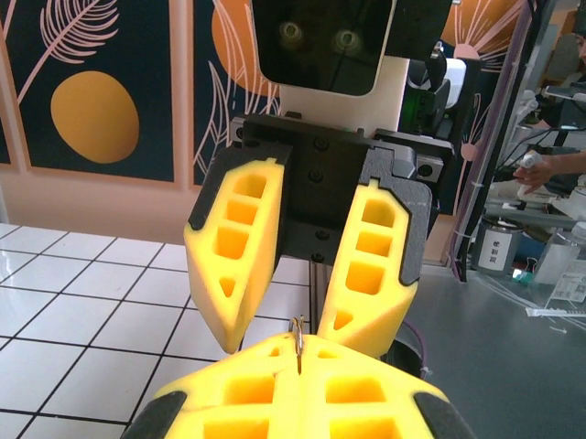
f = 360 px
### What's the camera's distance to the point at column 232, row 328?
101mm

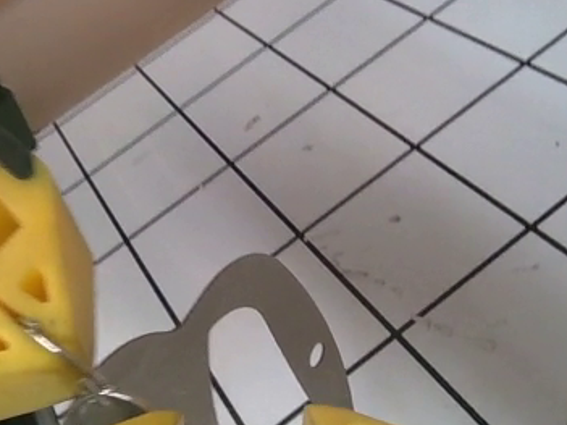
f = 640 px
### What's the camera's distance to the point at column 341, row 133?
478mm

